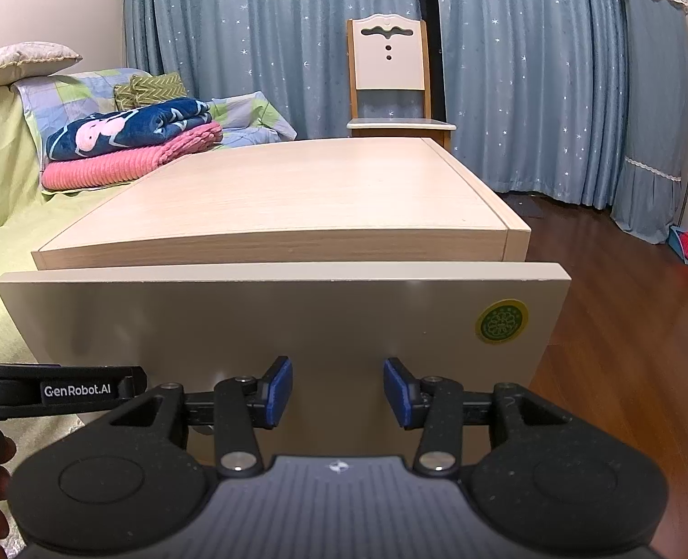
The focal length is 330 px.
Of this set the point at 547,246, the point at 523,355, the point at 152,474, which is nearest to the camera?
the point at 152,474

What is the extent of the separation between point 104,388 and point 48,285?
79 mm

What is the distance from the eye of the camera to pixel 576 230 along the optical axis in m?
1.292

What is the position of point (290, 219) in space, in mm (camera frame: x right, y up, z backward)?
(-33, 37, -205)

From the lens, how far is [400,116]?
151.9 cm

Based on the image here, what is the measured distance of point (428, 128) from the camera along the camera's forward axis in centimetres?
111.3

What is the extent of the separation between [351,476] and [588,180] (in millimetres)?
2020

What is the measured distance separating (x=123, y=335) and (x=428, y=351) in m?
0.155

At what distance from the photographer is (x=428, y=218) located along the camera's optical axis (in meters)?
0.196

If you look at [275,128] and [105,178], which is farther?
[275,128]

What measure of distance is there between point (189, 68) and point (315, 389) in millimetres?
1885

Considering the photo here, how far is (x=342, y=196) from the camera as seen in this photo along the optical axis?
0.235 m

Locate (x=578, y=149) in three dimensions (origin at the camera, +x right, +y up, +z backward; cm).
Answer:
(123.7, 68.0, -137.3)

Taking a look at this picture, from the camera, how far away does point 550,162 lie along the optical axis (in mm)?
1512

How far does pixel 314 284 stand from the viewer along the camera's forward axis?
0.428 ft

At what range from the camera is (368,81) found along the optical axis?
54.46 inches

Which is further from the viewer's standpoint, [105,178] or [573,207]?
[573,207]
